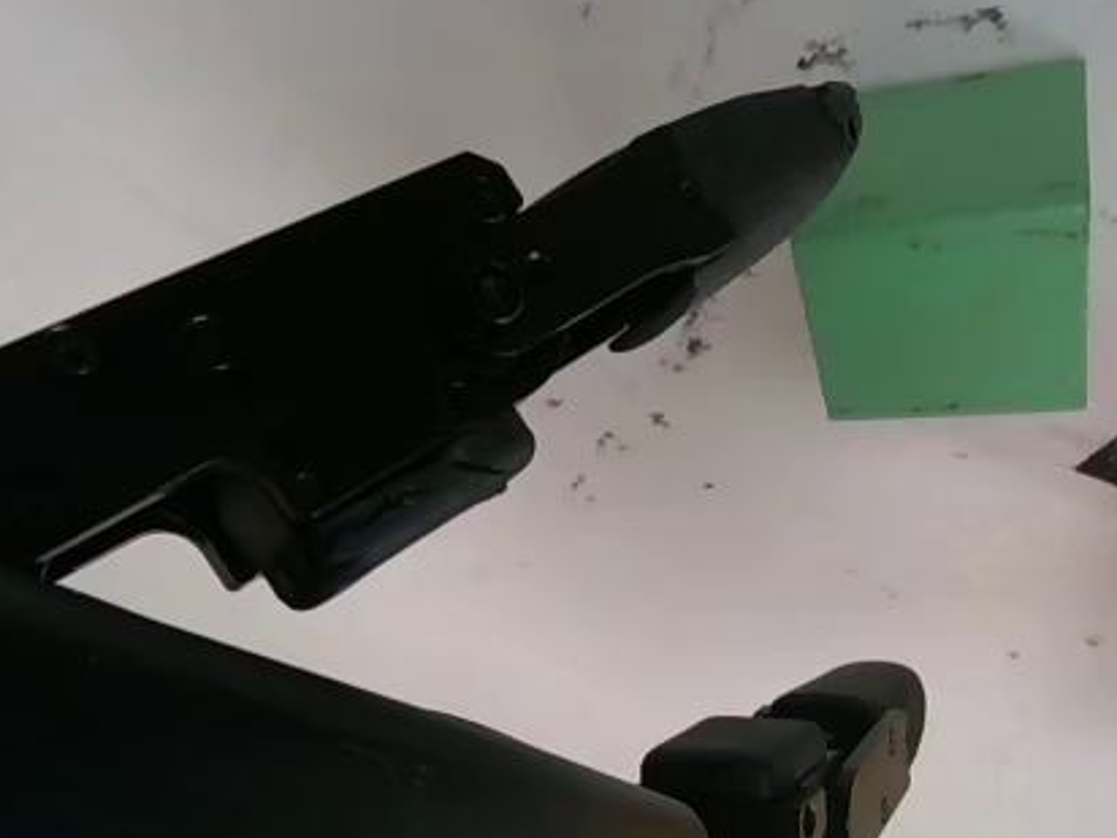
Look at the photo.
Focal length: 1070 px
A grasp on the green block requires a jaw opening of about forty-six millimetres.
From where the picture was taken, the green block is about one hundred seventy-eight millimetres away.
